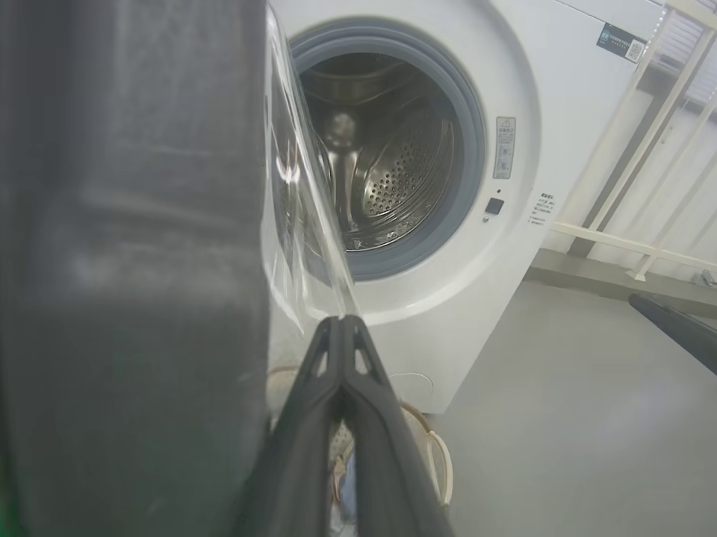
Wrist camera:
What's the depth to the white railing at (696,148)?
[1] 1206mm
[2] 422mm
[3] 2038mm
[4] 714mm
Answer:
1
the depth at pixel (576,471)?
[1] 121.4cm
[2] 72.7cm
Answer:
2
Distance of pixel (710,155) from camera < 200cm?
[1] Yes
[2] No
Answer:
1
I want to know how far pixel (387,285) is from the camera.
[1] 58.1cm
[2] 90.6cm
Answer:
1
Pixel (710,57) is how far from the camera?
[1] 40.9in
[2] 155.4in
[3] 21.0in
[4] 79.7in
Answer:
1
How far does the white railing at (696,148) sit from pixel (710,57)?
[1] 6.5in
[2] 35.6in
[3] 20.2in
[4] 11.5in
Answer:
4
